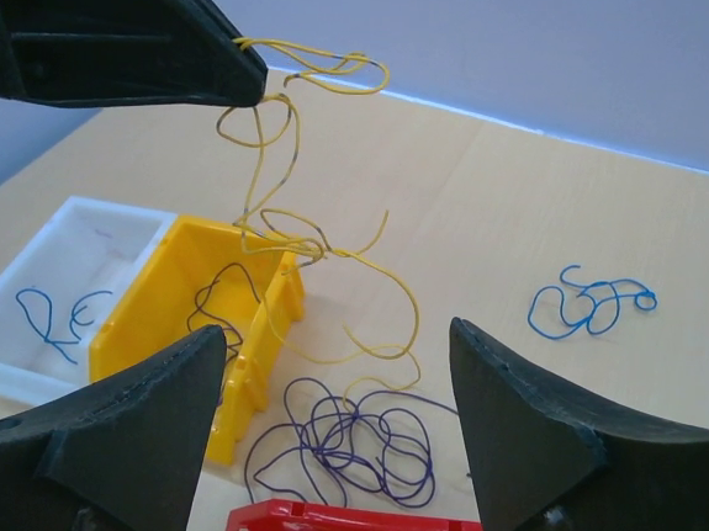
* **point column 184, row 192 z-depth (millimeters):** 569
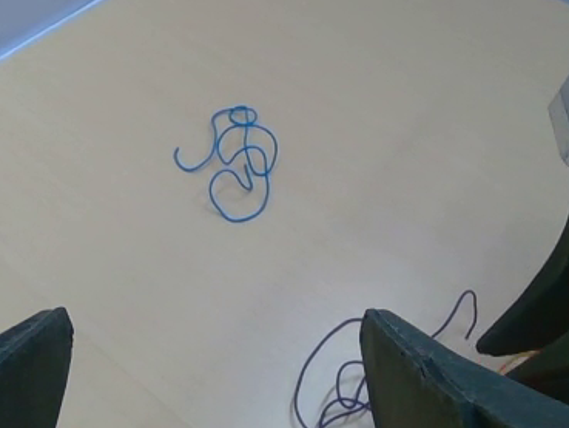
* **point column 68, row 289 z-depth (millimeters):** 395
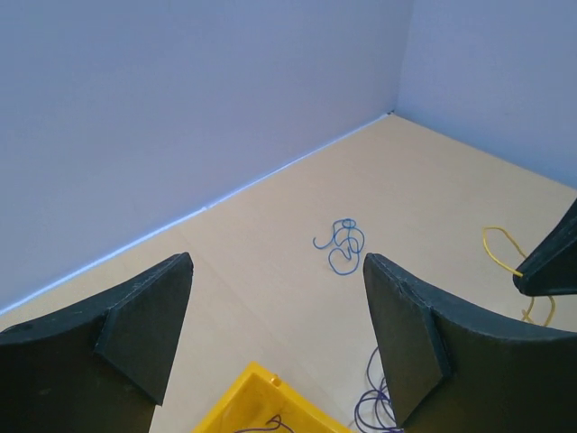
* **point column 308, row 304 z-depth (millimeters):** 483
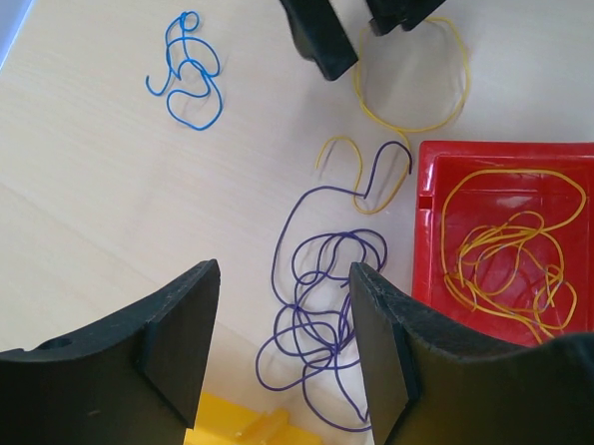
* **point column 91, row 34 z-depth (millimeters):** 393
